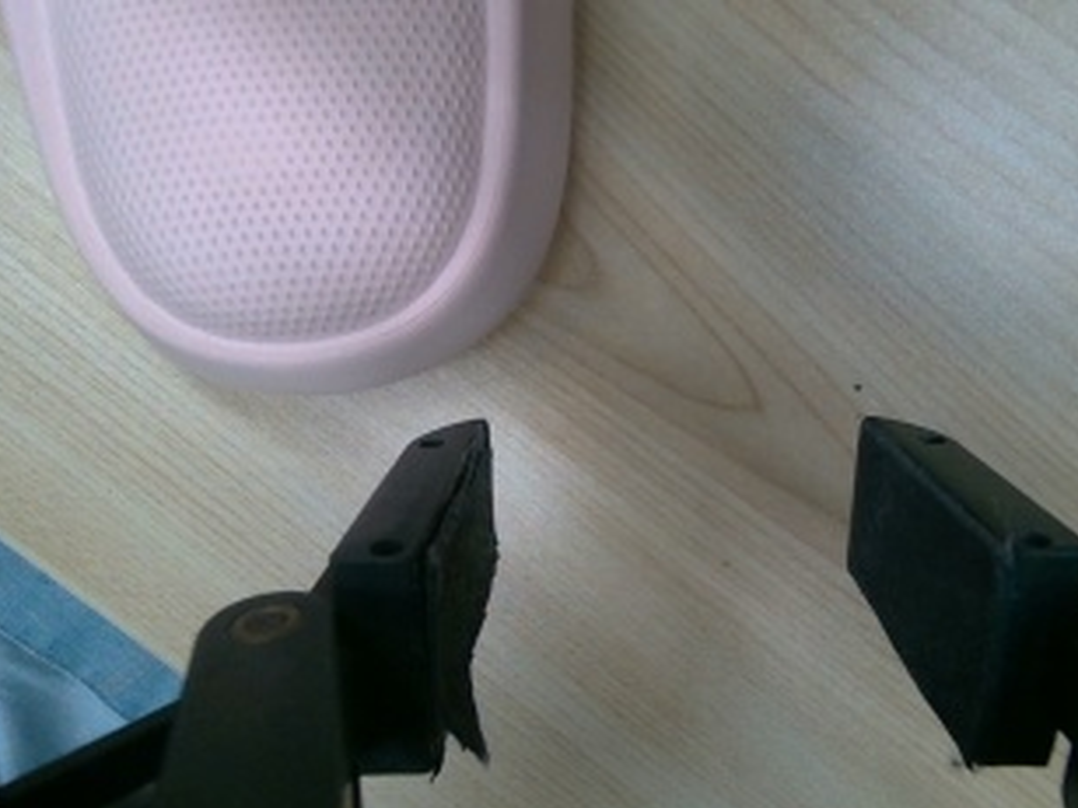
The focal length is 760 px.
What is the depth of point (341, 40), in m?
0.113
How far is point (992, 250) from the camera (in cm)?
14.4
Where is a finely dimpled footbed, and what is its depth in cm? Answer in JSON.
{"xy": [299, 148], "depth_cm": 11.3}
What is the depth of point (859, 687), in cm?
15.6
